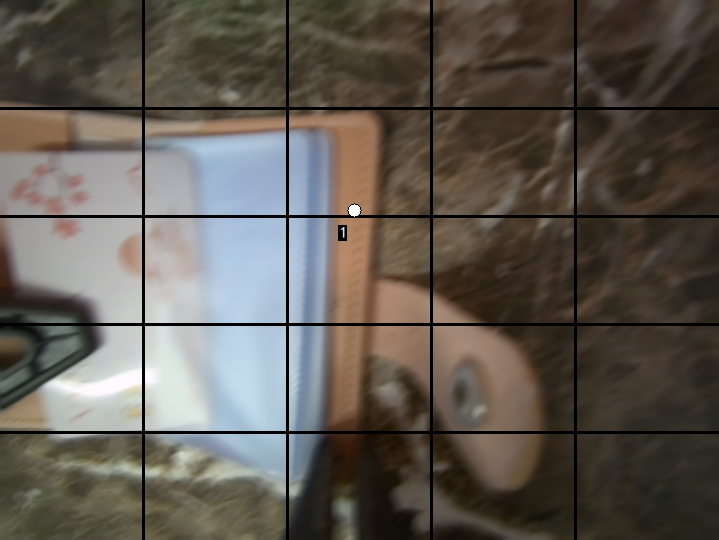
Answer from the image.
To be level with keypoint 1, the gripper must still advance 0.02 meters.
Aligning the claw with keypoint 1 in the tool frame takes 0.00 meters to the right and 0.07 meters up.
